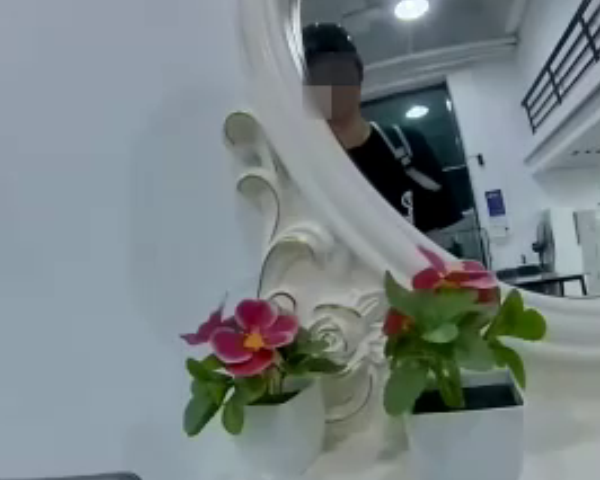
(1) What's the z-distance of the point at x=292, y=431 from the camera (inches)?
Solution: Somewhere near 8.6 in.
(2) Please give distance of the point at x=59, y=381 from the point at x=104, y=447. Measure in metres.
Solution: Somewhere around 0.130 m.
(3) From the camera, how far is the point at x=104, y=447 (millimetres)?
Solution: It's 415 mm away.
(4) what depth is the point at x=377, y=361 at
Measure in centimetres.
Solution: About 27.7 cm from the camera.
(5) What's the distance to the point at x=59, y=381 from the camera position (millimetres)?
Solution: Maybe 448 mm.
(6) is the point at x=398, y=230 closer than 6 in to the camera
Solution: No
